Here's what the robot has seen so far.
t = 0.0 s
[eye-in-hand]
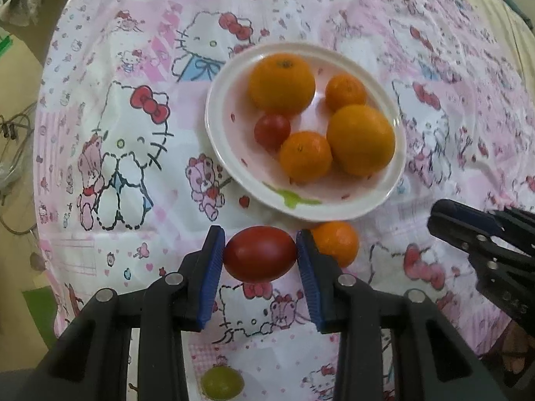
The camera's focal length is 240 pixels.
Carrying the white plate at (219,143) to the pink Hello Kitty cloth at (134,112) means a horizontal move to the left in the frame.
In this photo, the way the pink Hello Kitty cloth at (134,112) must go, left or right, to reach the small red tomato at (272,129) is right.
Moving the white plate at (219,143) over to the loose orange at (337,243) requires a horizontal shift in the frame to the right.
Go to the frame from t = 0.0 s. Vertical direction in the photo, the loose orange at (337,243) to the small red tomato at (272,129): up.
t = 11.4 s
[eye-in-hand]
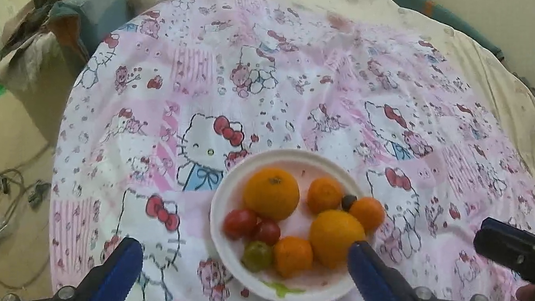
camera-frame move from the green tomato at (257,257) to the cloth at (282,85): 5.4 centimeters right, 23.7 centimeters up and 17.6 centimeters forward
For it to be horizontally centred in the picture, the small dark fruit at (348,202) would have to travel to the left.
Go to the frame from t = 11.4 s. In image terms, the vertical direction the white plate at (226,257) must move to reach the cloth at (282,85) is up.
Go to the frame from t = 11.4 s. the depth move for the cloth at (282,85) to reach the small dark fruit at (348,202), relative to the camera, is closer
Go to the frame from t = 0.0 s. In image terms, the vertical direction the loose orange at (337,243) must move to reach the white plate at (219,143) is up.
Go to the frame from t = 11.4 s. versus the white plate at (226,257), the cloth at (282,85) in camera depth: farther
